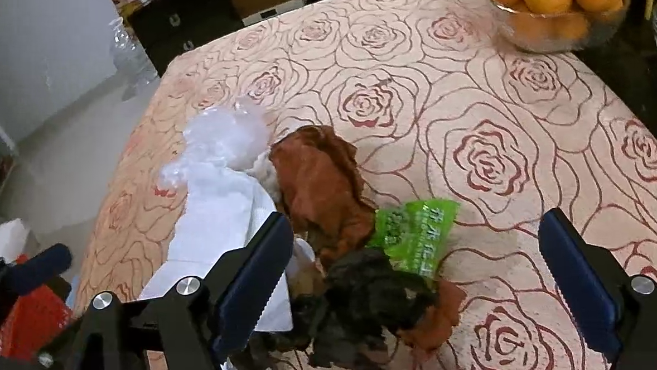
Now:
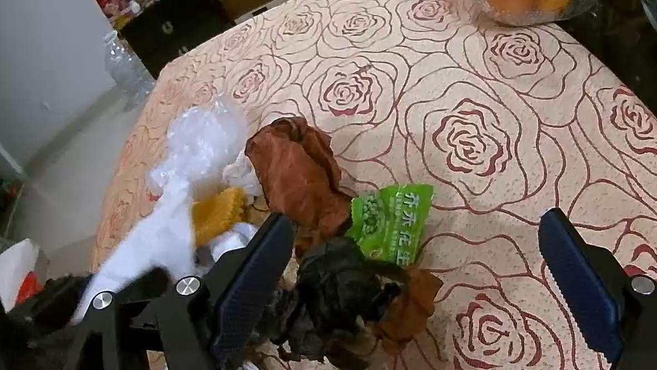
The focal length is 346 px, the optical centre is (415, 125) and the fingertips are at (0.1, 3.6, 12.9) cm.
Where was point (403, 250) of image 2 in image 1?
[426, 262]
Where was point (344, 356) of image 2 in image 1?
[366, 363]
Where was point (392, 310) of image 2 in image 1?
[425, 319]
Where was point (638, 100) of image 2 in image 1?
[648, 131]
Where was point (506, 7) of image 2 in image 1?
[526, 33]
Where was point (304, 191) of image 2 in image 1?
[331, 200]
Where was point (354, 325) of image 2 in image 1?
[381, 333]
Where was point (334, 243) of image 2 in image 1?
[368, 253]
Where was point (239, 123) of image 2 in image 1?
[258, 126]
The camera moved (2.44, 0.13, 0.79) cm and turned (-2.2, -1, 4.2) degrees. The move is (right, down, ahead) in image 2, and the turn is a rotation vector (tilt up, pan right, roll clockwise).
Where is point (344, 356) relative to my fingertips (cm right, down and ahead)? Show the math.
Match in image 1: (366, 363)
Lens distortion: too large to triangulate
Depth ~ 14.8 cm
Right of the camera ~ -3.7 cm
Down from the camera ~ 12.0 cm
From the fingertips = (right, down, depth) - fingertips = (-3.7, 12.0, 14.8) - (0.1, 3.6, 12.9) = (-3.8, 8.4, 1.9) cm
Between the fingers? no
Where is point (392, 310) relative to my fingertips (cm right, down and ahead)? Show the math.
Match in image 1: (425, 319)
Lens distortion: too large to triangulate
Depth ~ 14.6 cm
Right of the camera ~ -1.1 cm
Down from the camera ~ 8.7 cm
From the fingertips = (right, down, depth) - fingertips = (-1.1, 8.7, 14.6) - (0.1, 3.6, 12.9) = (-1.2, 5.1, 1.7) cm
Between the fingers? no
